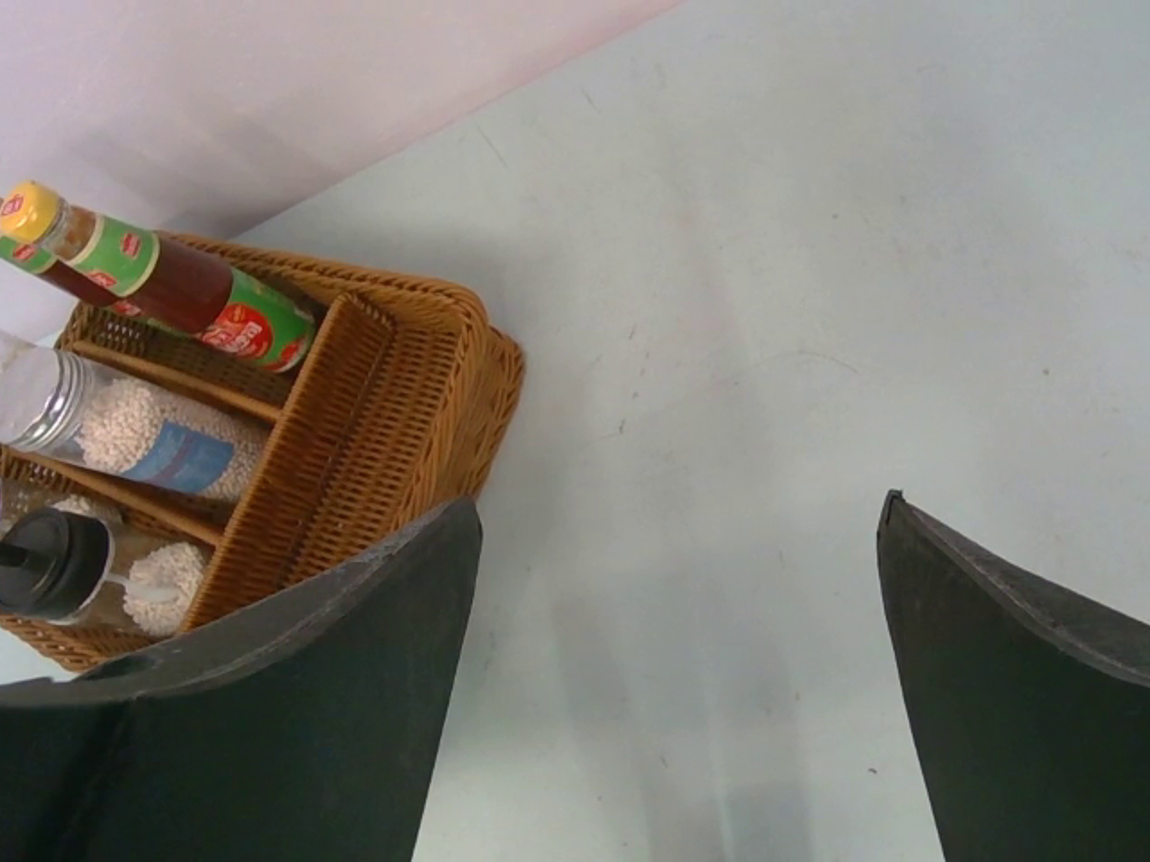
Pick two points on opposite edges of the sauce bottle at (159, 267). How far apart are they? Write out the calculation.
True span ≈ 4.4 cm
Edges: (140, 307), (173, 241)
Span in pixels = sqrt((173 - 140)^2 + (307 - 241)^2) = 74 px
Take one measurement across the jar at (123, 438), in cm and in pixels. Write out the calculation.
True span ≈ 5.8 cm
Edges: (113, 475), (139, 380)
Span in pixels = sqrt((139 - 113)^2 + (475 - 380)^2) = 98 px
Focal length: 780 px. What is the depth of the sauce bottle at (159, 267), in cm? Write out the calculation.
Distance = focal length * true span / span in pixels = 780 * 4.4 / 74 = 46.4 cm
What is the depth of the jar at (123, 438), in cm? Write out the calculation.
Distance = focal length * true span / span in pixels = 780 * 5.8 / 98 = 46.2 cm
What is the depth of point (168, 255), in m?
0.46
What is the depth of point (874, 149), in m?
0.46
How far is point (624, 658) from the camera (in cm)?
41.1
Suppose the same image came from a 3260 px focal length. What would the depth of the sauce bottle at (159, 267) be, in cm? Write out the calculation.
Distance = focal length * true span / span in pixels = 3260 * 4.4 / 74 = 193.8 cm
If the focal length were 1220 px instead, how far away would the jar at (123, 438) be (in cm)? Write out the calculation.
Distance = focal length * true span / span in pixels = 1220 * 5.8 / 98 = 72.2 cm
